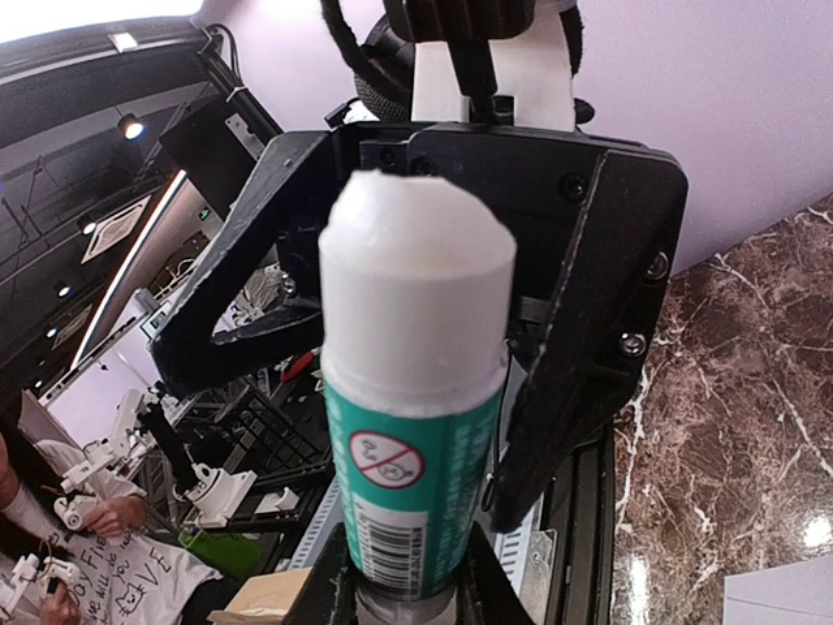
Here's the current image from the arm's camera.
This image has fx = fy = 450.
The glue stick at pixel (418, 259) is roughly 2 centimetres across.
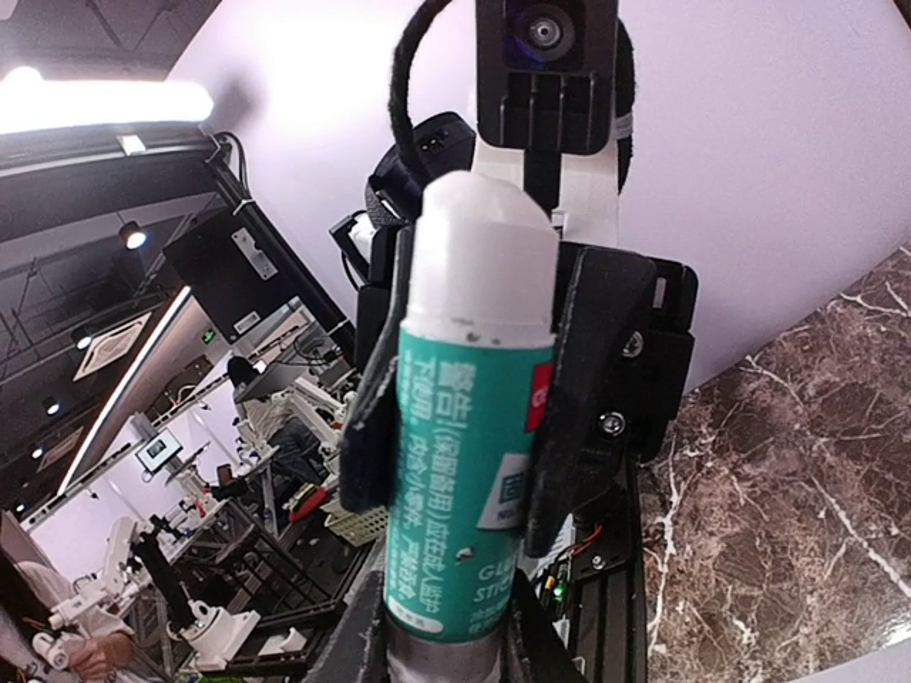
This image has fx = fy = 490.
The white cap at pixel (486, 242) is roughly 2 centimetres across.
